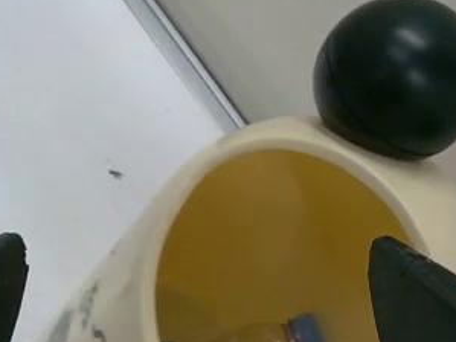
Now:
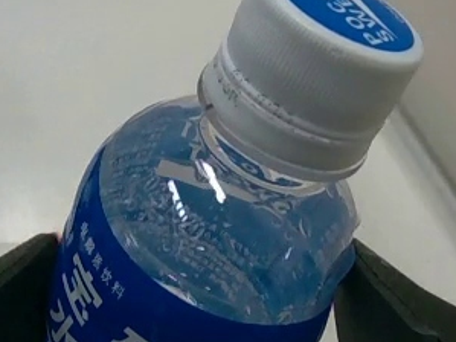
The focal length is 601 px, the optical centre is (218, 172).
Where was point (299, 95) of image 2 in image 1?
moved
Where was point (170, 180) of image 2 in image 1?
moved
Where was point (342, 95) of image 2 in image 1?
moved
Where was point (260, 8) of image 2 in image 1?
moved
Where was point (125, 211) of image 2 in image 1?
moved
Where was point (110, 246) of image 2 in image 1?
moved
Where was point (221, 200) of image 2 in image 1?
moved
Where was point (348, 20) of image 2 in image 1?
moved
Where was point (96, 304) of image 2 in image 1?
moved
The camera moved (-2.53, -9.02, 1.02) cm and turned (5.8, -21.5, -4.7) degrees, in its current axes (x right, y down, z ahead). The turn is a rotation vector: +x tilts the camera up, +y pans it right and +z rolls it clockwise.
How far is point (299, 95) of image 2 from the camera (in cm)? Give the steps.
Match in image 1: it moved, so can't triangulate
Depth by eye ~ 9.4 cm
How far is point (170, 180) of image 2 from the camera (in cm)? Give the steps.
Match in image 1: it moved, so can't triangulate
Depth by eye ~ 10.8 cm
